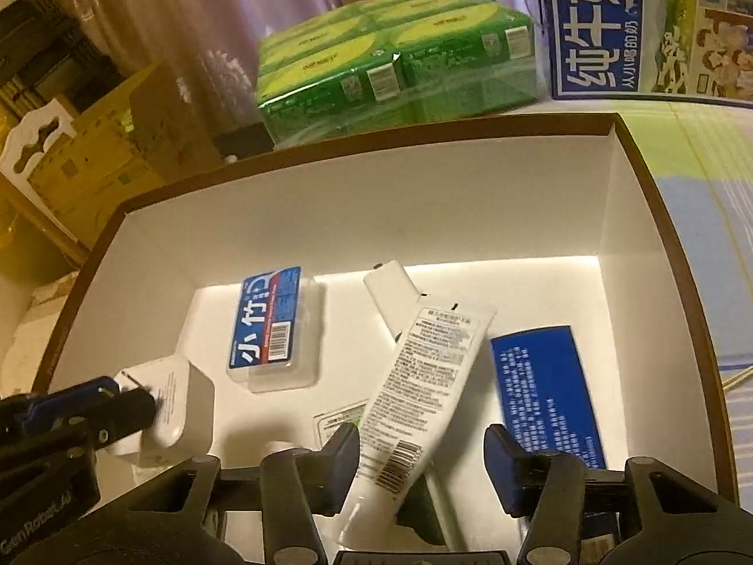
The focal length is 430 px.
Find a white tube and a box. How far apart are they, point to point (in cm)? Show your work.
White tube: at (405, 419), depth ≈ 20.7 cm
Box: at (674, 15), depth ≈ 27.5 cm
Offset across the image ≈ 42.3 cm
Depth offset = 27.5 − 20.7 = 6.8 cm
Straight-line distance = √(offset across the image² + depth offset²) = √(42.3² + 6.8²) = 42.8 cm
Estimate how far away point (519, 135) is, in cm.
21.0
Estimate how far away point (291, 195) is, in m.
0.257
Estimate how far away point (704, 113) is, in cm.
34.6
